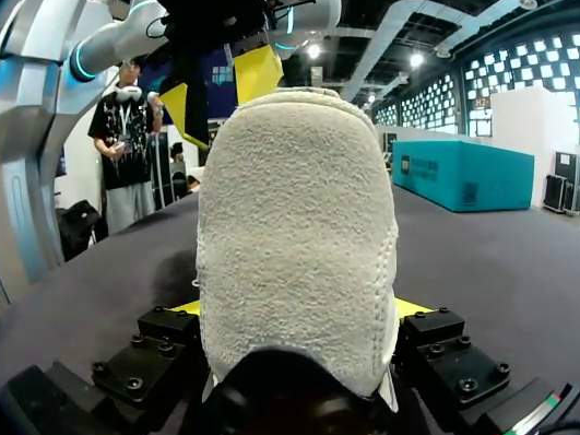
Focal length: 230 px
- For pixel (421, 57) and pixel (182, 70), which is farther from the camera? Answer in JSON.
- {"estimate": "pixel (421, 57)"}
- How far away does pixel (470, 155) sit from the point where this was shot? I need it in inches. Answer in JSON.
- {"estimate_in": 12.9}
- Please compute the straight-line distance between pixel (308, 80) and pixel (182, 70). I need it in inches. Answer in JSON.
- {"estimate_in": 307.1}
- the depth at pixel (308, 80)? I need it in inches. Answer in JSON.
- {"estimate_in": 257.5}
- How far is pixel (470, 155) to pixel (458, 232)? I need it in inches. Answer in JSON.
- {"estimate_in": 6.9}
